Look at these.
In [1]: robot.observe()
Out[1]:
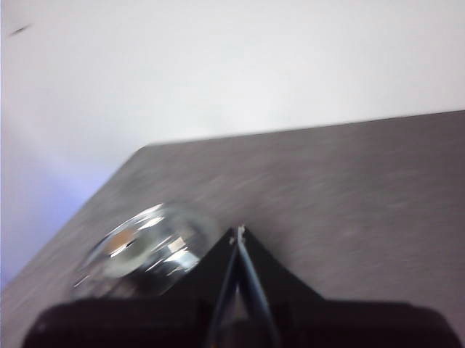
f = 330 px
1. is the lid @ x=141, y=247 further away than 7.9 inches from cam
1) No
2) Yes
2) Yes
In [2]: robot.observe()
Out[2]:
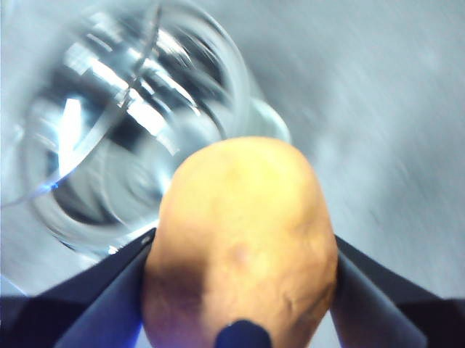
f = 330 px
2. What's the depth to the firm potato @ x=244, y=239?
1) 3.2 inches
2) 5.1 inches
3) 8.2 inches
1) 3.2 inches
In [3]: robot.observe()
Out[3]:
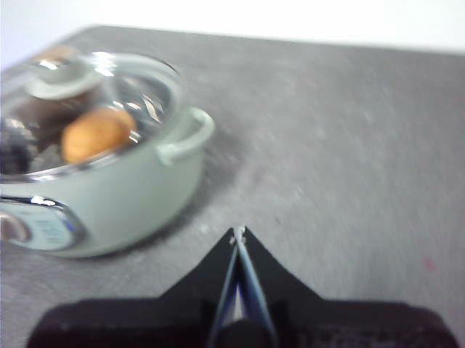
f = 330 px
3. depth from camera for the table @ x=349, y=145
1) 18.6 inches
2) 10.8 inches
1) 18.6 inches
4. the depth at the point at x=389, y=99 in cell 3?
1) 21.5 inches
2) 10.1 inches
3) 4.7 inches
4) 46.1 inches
1) 21.5 inches
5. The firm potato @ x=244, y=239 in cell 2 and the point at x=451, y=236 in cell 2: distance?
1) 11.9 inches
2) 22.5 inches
1) 11.9 inches
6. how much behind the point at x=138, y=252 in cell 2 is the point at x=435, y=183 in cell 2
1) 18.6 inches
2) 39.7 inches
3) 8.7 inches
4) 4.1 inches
3) 8.7 inches
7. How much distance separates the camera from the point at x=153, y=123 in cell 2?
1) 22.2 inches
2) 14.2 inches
2) 14.2 inches
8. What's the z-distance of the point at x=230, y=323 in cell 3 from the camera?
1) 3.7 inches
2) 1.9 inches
1) 3.7 inches
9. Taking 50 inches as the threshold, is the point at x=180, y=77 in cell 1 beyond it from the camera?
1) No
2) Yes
1) No
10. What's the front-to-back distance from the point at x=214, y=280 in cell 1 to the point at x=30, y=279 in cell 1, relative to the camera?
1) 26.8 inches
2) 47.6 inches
1) 26.8 inches
